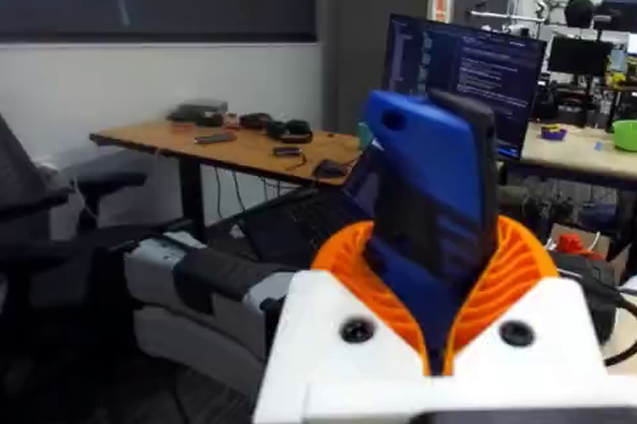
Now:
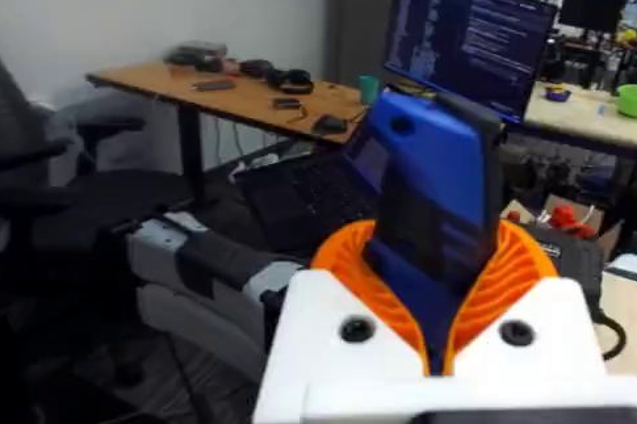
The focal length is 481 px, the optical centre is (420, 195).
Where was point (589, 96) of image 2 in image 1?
[584, 134]
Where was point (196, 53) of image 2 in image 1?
[197, 110]
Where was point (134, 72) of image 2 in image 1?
[136, 130]
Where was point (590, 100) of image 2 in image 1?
[586, 137]
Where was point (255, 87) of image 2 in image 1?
[255, 138]
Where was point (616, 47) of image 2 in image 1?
[607, 90]
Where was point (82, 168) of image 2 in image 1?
[83, 225]
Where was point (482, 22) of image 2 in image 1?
[474, 62]
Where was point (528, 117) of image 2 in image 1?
[526, 155]
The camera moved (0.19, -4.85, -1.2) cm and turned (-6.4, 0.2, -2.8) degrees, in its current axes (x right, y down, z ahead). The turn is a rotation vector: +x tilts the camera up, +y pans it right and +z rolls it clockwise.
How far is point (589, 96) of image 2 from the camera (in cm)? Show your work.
Same point in image 1: (584, 134)
Lens distortion: small
Corrected for the turn = (584, 134) rotated by (6.4, -0.2, 2.8) degrees = (590, 87)
Shift in y = 87 - 96 = -9 px, too small to triangulate
Estimated depth ≈ 268.9 cm
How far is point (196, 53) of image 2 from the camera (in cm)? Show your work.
Same point in image 1: (197, 110)
Lens distortion: small
Corrected for the turn = (197, 110) rotated by (6.4, -0.2, 2.8) degrees = (195, 42)
Shift in y = 42 - 53 = -11 px
Pixels from centre = 42 - 195 = -153 px
Depth = (focal length · move down - pixels from centre · move ahead) / shift = (481 · (-4.85) - (-153) · (-1.2)) / (-11) = (-2332.85 - 183.6) / (-11) = -2516.45 / (-11) = 228.8 cm
